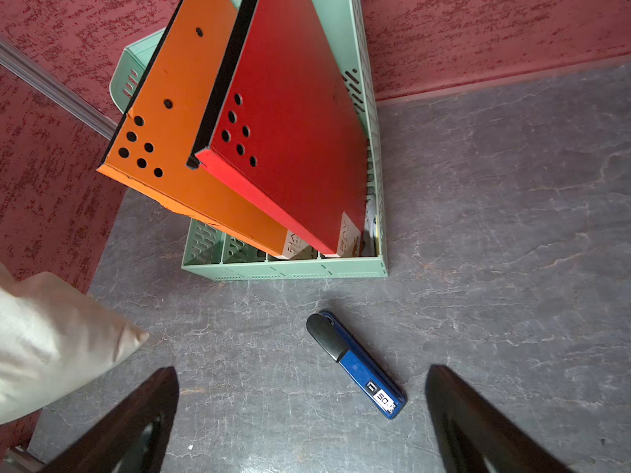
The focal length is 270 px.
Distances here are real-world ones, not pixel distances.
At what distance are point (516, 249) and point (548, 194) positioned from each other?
87 millimetres

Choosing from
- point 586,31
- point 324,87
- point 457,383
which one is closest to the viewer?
point 457,383

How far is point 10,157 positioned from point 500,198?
93.3 centimetres

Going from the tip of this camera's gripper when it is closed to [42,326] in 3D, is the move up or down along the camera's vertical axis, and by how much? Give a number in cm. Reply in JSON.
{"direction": "down", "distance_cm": 2.7}

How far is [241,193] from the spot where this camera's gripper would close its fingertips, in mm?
153

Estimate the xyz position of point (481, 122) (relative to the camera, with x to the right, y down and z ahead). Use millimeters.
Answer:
(268, -173, 447)

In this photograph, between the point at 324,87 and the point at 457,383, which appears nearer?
the point at 457,383

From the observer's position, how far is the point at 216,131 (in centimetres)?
17.1

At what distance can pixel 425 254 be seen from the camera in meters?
0.41

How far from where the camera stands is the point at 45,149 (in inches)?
22.67

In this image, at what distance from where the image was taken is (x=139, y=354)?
1.659 feet

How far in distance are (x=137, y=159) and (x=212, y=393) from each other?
37.5cm

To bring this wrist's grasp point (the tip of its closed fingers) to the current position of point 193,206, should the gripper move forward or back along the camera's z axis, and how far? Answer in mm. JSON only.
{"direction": "forward", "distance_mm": 163}

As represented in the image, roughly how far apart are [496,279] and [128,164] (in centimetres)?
44.0

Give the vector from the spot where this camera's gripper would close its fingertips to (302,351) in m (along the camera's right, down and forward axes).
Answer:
(-0.016, 0.117, 0.318)

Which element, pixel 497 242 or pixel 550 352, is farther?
pixel 497 242

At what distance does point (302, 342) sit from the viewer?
1.374 ft

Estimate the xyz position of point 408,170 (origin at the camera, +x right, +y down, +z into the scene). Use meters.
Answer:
(0.156, -0.106, 0.459)

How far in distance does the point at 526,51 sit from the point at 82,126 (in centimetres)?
96.7

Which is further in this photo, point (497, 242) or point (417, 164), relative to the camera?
point (417, 164)

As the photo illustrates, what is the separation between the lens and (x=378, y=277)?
416 mm

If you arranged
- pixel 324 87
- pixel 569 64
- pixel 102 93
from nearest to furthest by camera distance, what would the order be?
pixel 324 87 → pixel 569 64 → pixel 102 93

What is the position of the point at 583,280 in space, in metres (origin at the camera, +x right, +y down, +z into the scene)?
(0.321, 0.049, 0.344)

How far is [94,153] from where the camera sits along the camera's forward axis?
67.5 cm

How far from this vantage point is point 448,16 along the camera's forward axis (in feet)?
1.32

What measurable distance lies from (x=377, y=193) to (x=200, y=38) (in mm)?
263

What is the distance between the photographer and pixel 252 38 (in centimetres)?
19.9
